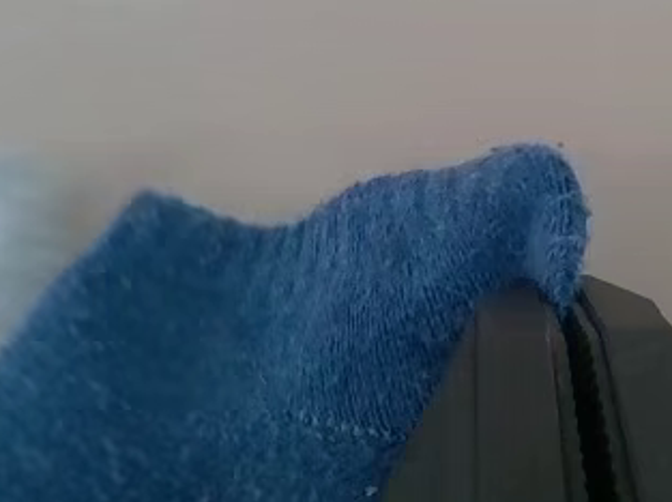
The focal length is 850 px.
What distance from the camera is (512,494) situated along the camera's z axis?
0.195 feet

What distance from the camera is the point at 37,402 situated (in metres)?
0.121

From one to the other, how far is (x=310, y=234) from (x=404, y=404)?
0.113 feet

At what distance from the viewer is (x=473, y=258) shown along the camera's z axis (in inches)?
4.04

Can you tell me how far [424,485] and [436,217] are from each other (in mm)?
52

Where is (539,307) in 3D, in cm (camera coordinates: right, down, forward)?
(2.0, 0.6, 8.1)

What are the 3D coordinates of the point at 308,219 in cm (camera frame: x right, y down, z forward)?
(-0.4, -0.5, 12.7)

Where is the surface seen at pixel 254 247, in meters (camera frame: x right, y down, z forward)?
(-0.011, 0.000, 0.128)

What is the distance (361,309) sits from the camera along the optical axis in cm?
11.0

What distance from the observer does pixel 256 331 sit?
11.8cm

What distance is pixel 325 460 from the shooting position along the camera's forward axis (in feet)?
0.329

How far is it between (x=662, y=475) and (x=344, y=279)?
2.36 inches

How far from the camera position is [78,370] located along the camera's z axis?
4.80 inches

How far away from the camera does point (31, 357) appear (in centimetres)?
12.7

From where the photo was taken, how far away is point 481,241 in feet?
0.336
